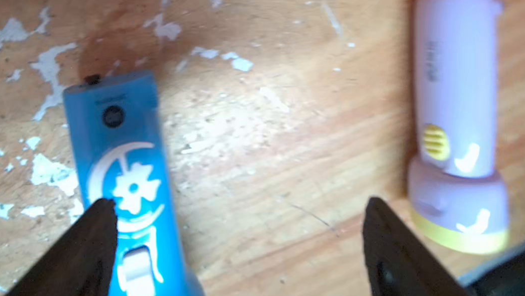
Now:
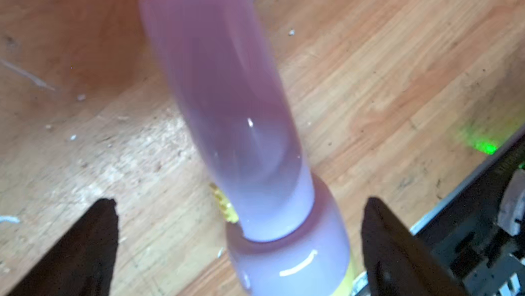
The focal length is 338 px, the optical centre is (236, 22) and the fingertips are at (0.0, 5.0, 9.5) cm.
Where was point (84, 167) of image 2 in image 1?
[334, 92]
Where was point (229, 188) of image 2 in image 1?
[454, 129]
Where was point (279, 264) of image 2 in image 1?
[470, 194]
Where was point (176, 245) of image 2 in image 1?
[360, 179]
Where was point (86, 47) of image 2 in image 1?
[365, 15]
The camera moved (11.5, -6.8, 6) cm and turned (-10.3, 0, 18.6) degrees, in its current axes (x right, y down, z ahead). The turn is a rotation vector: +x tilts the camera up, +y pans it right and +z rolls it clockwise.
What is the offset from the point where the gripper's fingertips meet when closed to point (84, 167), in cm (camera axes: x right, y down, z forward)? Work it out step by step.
Same point in image 1: (334, 92)
Lens distortion: small
Corrected for the turn = (334, 92) rotated by (10.3, 0, -18.6) degrees = (340, -3)
Shift in x = 340 - 84 = 256 px
Pixels from centre = 340 - 236 = 104 px
Depth = (focal length * move right - pixels from centre * move ahead) / shift = (338 * 11.5 - 104 * 6) / 256 = (3887 - 624) / 256 = 3263 / 256 = 12.7 cm
Right of the camera ~ -5.8 cm
Down from the camera ~ 5.1 cm
Offset = (right, down, depth) - fingertips = (-5.8, 5.1, 12.7) - (0.0, 5.0, 9.5) = (-5.8, 0.1, 3.2) cm
Between the fingers? no
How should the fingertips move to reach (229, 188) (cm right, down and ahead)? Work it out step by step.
Same point in image 1: (454, 129)
Lens distortion: small
Corrected for the turn = (454, 129) rotated by (10.3, 0, -18.6) degrees = (462, -6)
Shift in x = 462 - 229 = 233 px
Pixels from centre = 462 - 236 = 226 px
Depth = (focal length * move right - pixels from centre * move ahead) / shift = (338 * 11.5 - 226 * 6) / 233 = (3887 - 1356) / 233 = 2531 / 233 = 10.9 cm
Right of the camera ~ -0.2 cm
Down from the camera ~ 5.0 cm
Offset = (right, down, depth) - fingertips = (-0.2, 5.0, 10.9) - (0.0, 5.0, 9.5) = (-0.2, 0.0, 1.4) cm
Between the fingers? maybe
